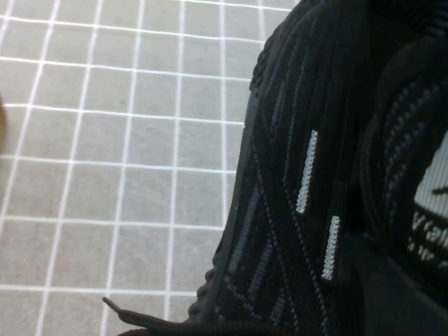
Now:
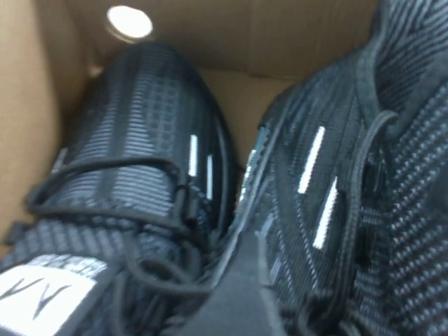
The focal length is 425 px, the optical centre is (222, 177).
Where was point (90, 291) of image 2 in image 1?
out of view
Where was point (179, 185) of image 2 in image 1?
out of view
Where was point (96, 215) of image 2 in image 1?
out of view
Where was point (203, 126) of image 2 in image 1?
out of view
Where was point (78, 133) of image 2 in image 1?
out of view
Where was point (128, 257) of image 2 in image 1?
out of view
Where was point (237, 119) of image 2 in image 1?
out of view
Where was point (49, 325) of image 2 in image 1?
out of view
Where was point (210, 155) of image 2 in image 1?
out of view
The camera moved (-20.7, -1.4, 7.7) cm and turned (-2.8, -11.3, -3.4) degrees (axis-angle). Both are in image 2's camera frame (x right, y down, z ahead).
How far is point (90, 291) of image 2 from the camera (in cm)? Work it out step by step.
In image 1: out of view, so can't triangulate
Depth by eye ≈ 12.9 cm
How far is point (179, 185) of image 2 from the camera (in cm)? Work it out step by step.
In image 1: out of view, so can't triangulate
Depth by eye ≈ 18.5 cm
